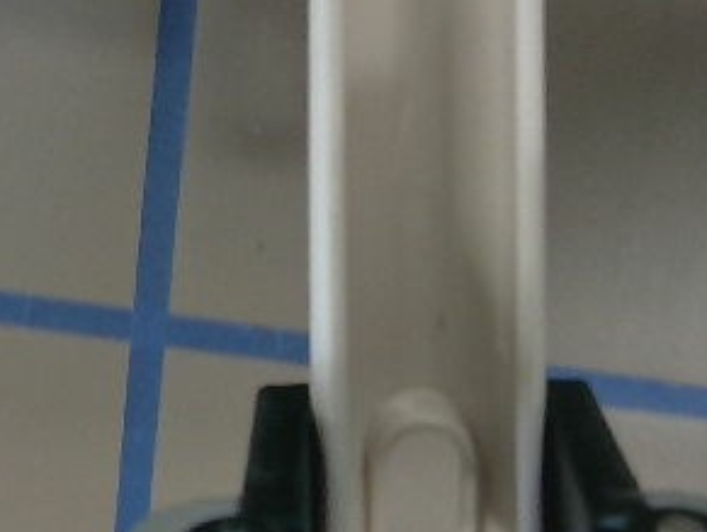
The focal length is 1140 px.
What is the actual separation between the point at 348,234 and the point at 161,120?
16.8cm

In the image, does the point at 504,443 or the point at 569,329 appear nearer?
the point at 504,443

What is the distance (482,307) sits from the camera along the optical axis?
5.97 inches

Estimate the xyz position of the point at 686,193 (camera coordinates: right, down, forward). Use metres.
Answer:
(0.091, -0.020, 0.311)

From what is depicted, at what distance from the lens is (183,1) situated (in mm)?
297

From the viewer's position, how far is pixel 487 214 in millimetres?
151

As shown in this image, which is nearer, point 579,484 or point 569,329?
point 579,484

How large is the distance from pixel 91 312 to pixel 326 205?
0.19 meters

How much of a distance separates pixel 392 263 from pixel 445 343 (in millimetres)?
13

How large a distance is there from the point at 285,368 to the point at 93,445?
0.203 feet

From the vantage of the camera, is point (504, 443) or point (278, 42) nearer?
point (504, 443)

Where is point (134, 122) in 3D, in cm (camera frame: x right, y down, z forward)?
(-6.0, -3.9, 30.7)

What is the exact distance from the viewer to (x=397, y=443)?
6.00 inches

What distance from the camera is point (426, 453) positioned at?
153 mm

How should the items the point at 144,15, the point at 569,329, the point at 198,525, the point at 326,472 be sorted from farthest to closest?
the point at 569,329 > the point at 144,15 > the point at 326,472 > the point at 198,525

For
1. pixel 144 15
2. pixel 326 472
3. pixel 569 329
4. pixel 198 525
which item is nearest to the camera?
pixel 198 525

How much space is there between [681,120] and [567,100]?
31mm

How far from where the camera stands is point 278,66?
0.30 metres

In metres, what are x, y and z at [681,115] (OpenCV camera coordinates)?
(0.088, -0.041, 0.304)

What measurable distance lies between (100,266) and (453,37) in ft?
0.63

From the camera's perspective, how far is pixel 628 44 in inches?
11.75

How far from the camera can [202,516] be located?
118 mm

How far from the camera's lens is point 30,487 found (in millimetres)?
343
